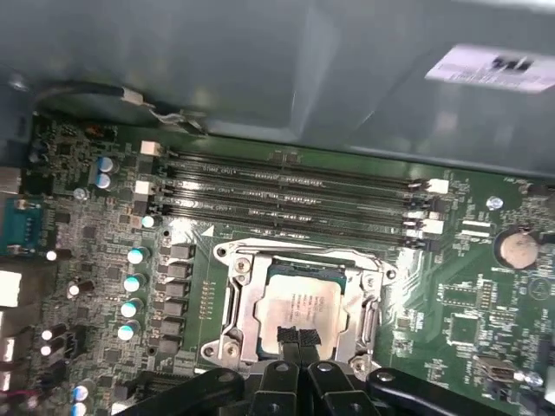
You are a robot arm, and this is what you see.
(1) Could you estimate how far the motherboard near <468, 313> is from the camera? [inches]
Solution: 7.6 inches
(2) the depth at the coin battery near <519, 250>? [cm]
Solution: 18.7 centimeters
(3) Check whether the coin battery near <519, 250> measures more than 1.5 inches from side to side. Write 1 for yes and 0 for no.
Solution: 0
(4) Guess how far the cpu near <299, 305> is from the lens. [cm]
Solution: 18.5 centimeters
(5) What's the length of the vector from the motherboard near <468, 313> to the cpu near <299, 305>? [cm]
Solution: 9.7 centimeters
